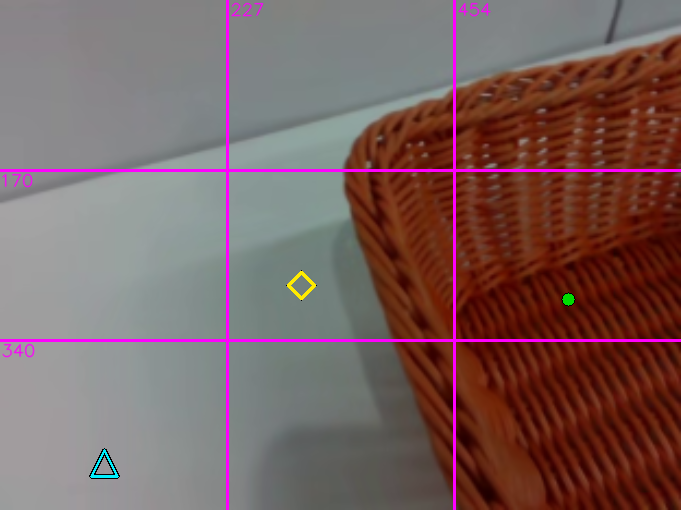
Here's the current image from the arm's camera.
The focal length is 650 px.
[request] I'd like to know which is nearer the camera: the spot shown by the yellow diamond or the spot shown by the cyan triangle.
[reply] spot shown by the cyan triangle
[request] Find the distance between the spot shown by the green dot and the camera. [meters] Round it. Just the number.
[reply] 0.29
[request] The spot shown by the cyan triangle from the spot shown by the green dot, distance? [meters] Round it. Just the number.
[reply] 0.21
